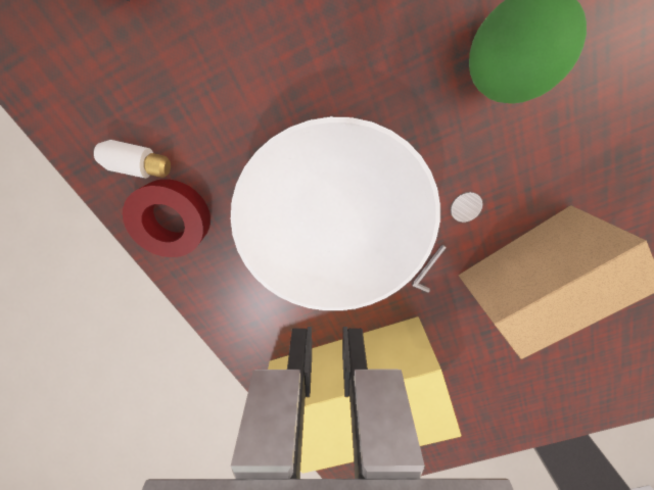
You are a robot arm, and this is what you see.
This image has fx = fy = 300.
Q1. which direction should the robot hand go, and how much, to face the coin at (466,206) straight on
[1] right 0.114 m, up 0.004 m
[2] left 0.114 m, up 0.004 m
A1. 1

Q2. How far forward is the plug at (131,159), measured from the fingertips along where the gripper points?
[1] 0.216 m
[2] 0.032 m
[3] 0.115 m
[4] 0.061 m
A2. 3

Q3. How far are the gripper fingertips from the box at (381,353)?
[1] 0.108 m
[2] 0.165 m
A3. 2

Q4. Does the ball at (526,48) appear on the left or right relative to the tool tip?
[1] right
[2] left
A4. 1

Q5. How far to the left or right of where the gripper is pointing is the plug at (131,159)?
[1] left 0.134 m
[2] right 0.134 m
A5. 1

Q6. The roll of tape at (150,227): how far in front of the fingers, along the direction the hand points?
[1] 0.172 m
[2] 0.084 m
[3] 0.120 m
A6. 3

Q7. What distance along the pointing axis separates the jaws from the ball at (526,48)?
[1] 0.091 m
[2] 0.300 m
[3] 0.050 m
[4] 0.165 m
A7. 1

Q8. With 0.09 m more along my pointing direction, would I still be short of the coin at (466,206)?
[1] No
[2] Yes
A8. 2

